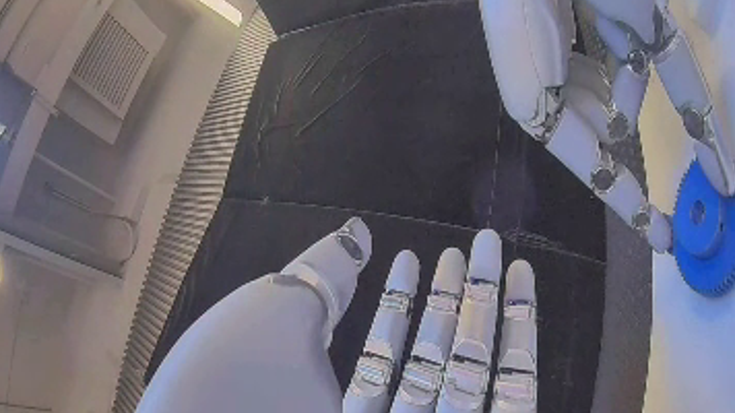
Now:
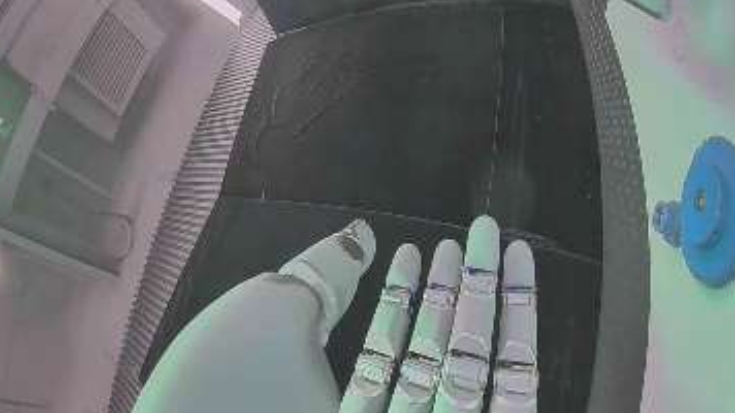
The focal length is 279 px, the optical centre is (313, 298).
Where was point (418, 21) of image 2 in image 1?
[419, 22]
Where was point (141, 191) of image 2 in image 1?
[143, 193]
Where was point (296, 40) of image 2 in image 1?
[297, 41]
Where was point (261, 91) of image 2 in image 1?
[262, 93]
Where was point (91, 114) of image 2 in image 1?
[93, 117]
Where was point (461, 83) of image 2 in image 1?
[463, 84]
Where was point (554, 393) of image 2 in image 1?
[557, 393]
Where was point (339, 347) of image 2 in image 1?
[341, 349]
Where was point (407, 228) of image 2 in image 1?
[410, 230]
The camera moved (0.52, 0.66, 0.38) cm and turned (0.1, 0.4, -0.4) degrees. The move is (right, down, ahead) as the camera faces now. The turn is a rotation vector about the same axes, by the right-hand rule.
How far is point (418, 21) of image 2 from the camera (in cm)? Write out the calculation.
In image 1: (419, 22)
Lens distortion: too large to triangulate
Estimated depth ~ 75.9 cm
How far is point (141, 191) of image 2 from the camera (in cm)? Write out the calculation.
In image 1: (143, 193)
Lens distortion: too large to triangulate
Estimated depth ~ 158.7 cm
